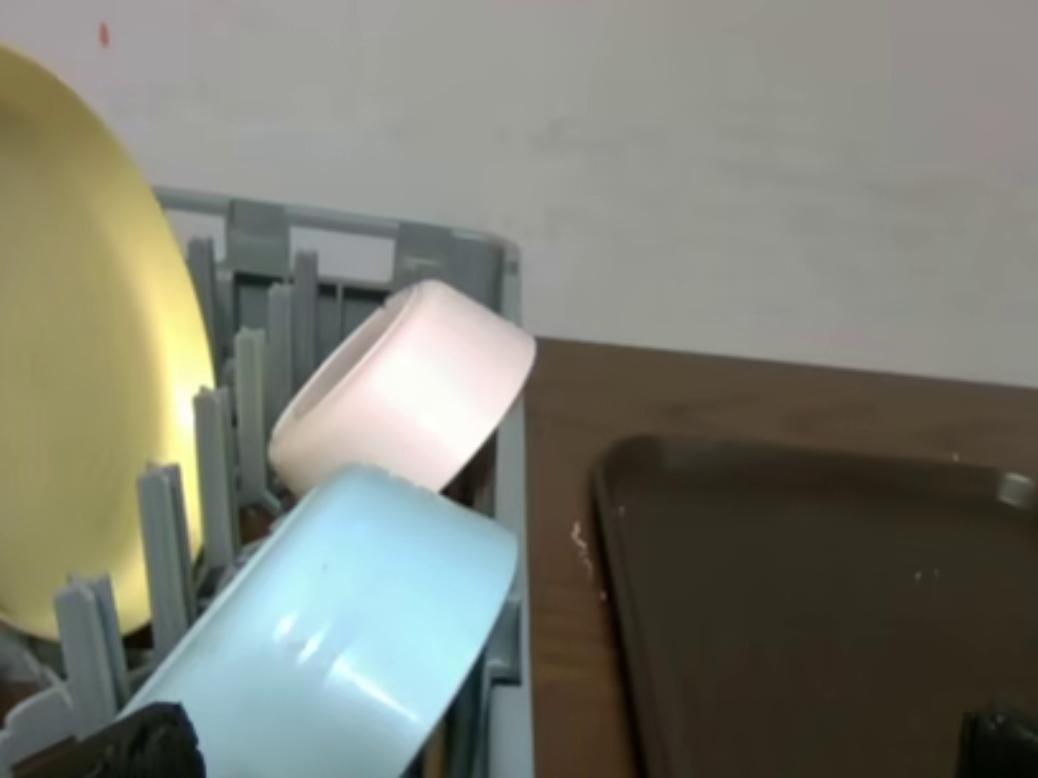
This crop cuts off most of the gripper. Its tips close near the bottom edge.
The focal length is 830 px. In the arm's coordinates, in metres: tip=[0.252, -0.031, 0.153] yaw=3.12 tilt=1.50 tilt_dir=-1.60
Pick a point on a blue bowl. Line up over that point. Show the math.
Blue bowl: pixel (324, 687)
Where the gripper would land: below the picture
Error right in the picture ≈ -0.039 m
Error up in the picture ≈ 0.048 m
Picture right, in the arm's axes = (cos(yaw), sin(yaw)) = (cos(3.12), sin(3.12)) = (-1.000, 0.022)
Picture up, in the arm's axes = (-sin(yaw), cos(yaw)) = (-0.022, -1.000)
Move = error right × picture right + error up × picture up = -0.039 × (-1.000, 0.022) + 0.048 × (-0.022, -1.000) = (0.038, -0.049) m
Goal = tip + move = (0.252, -0.031) + (0.038, -0.049) = (0.290, -0.080) m
Length of the move = √(0.038² + (-0.049)²) = 0.062 m
Lined up to begin with (within 0.02 m)? 0.062 ≥ 0.02, so no
